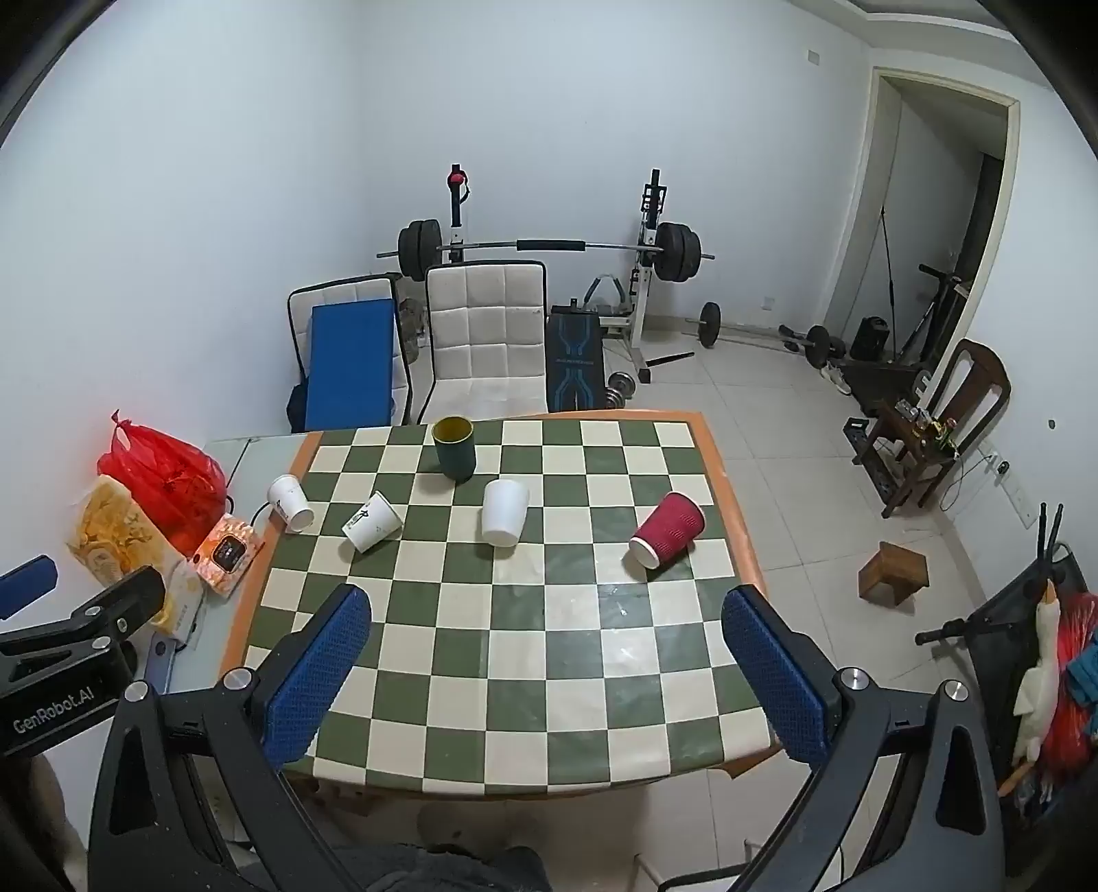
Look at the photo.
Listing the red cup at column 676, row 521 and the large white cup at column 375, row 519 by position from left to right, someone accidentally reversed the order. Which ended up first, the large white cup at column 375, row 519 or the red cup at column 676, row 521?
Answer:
The red cup
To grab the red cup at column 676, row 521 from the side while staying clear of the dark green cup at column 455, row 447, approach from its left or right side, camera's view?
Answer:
Right
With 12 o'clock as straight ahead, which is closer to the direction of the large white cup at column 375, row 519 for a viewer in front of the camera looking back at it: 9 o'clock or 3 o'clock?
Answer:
3 o'clock
